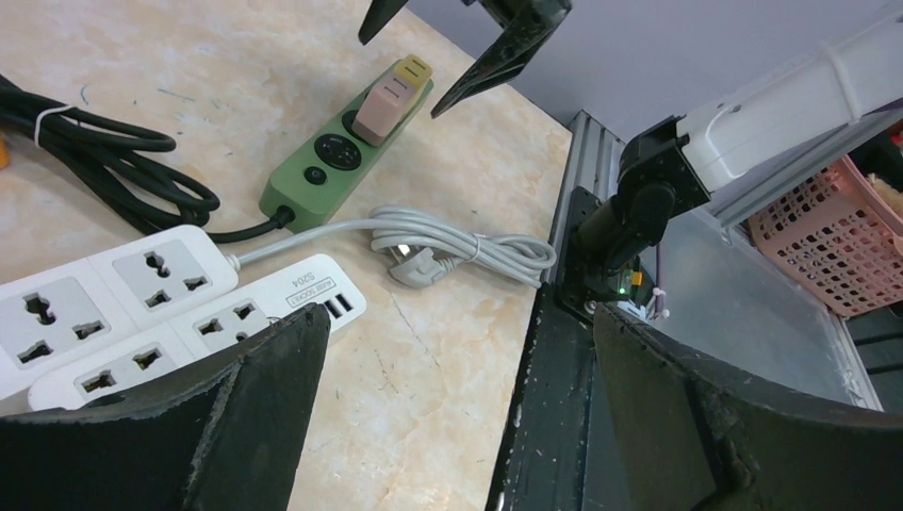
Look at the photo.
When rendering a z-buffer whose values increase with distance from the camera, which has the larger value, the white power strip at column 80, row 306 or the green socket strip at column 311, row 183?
The green socket strip.

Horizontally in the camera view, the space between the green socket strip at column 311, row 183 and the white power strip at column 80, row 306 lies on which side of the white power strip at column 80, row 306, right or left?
Right.

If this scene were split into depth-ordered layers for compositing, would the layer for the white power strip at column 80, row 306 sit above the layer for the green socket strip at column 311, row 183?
Yes.

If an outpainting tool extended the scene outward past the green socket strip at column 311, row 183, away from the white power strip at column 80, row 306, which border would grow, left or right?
Right.

